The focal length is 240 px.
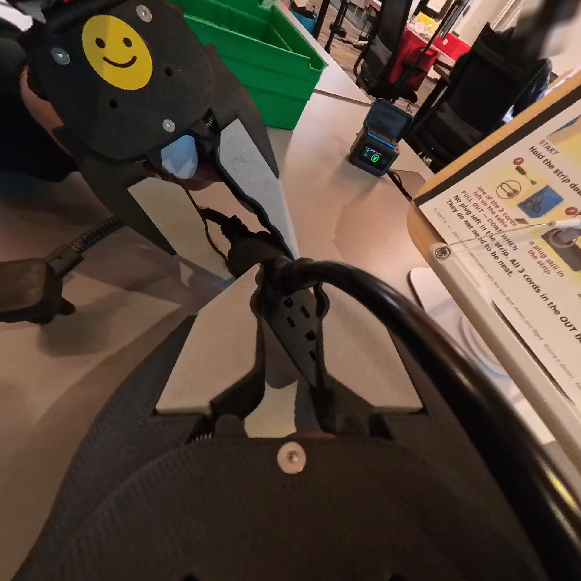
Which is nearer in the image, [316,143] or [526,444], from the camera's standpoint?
[526,444]

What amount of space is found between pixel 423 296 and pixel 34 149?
411mm

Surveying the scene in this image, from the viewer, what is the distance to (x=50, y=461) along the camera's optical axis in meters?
0.14

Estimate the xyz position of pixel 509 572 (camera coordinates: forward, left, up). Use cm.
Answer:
(3.7, -3.3, -4.3)

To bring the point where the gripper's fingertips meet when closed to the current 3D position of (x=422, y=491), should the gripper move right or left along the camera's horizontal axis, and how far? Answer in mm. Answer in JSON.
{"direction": "right", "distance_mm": 25}

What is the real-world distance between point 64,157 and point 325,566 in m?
0.29

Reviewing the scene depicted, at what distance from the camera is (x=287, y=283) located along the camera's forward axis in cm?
12.7

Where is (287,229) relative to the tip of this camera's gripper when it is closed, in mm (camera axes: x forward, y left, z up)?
(20, 1, 29)

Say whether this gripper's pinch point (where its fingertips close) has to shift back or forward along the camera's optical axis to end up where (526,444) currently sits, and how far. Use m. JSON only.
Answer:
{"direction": "back", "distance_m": 0.115}

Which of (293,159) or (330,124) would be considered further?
(330,124)

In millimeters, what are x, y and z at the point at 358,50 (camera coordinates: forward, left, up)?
(4336, -1214, 4266)

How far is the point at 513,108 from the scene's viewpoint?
149.5cm

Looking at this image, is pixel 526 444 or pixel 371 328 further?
pixel 371 328

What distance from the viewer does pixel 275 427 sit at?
7.20 inches

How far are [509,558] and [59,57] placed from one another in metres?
0.20

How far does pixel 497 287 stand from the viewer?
0.20 metres

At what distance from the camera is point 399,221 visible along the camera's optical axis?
0.40m

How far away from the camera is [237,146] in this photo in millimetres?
144

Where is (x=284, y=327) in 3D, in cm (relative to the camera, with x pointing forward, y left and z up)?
(17.6, 0.4, -2.7)

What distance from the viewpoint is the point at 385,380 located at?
0.231 ft

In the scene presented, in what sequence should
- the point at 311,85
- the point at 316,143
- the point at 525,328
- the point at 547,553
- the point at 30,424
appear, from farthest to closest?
the point at 316,143, the point at 311,85, the point at 525,328, the point at 30,424, the point at 547,553

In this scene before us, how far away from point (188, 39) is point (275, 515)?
183 millimetres

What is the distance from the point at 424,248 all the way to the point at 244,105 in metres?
0.20

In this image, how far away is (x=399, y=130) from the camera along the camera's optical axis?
0.44 meters

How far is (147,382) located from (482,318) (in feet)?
0.76

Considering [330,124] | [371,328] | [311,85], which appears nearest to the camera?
[371,328]

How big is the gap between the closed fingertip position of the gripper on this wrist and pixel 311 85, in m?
0.37
